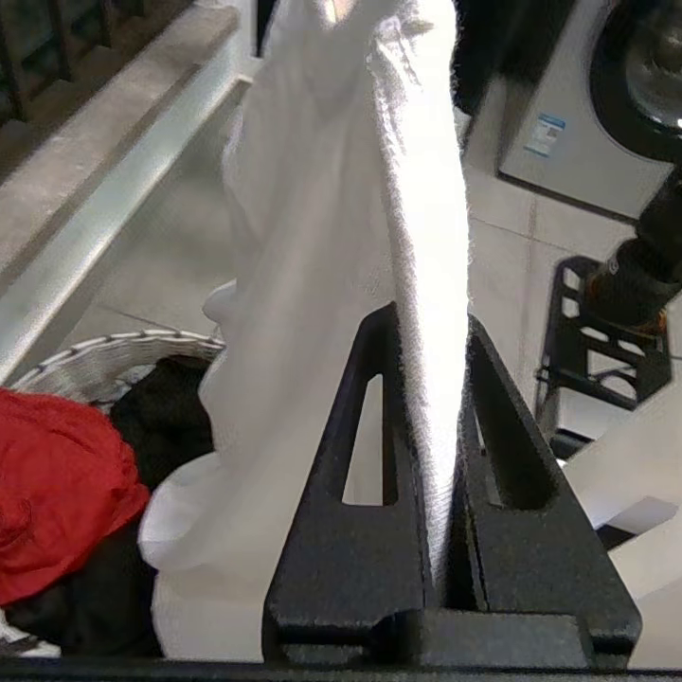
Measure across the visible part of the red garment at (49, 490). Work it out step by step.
Physical size ~ 18.3 cm
Edge pixels: (41, 590), (57, 396)
Apparent size = sqrt((57 - 41)**2 + (590 - 396)**2) = 195 px
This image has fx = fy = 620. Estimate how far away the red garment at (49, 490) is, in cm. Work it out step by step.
Depth = focal length * physical size / apparent size = 620 * 18.3 / 195 = 58.2 cm
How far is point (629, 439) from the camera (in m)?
0.456
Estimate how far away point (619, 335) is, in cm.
70.4
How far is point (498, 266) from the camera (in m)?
1.416
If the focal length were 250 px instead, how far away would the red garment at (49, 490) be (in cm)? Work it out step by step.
Depth = focal length * physical size / apparent size = 250 * 18.3 / 195 = 23.5 cm
